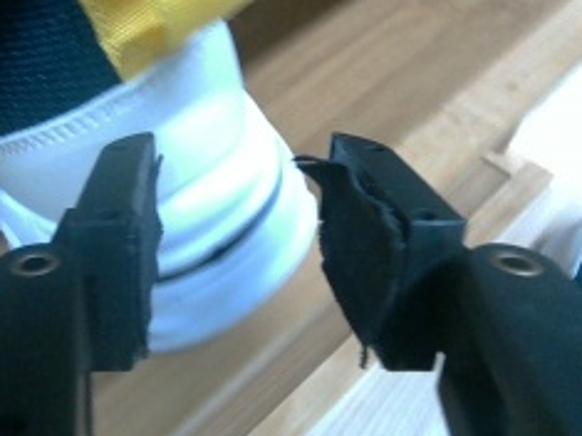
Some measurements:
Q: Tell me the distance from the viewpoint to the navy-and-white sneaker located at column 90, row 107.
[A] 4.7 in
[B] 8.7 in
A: [A]
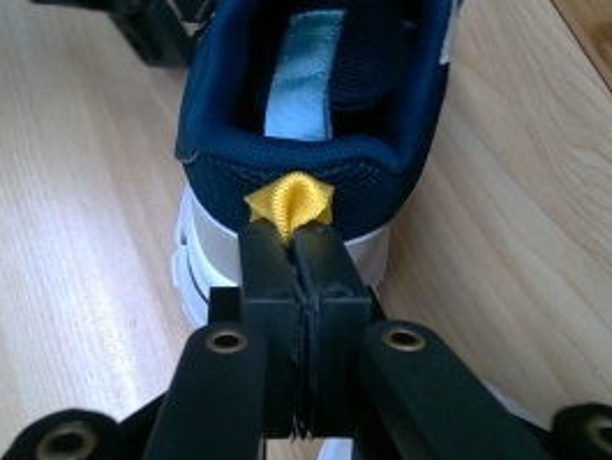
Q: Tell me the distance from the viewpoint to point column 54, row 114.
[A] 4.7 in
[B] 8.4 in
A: [B]
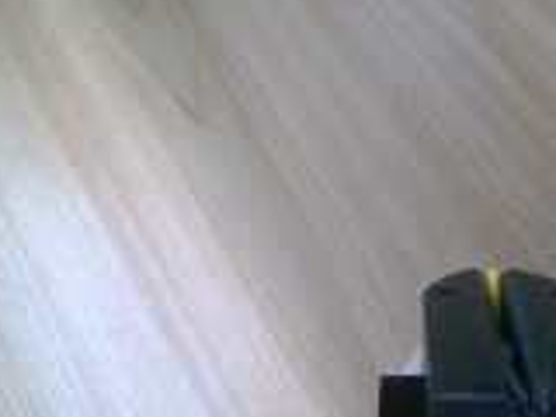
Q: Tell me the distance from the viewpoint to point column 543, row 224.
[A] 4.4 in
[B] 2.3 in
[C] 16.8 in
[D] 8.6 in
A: [D]
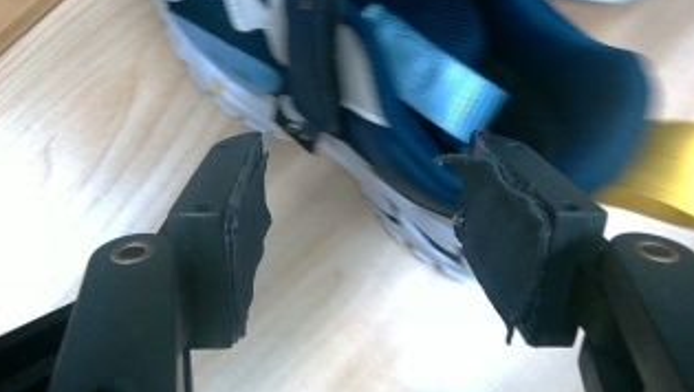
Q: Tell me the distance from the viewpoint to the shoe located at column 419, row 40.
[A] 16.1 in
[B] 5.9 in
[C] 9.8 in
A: [B]
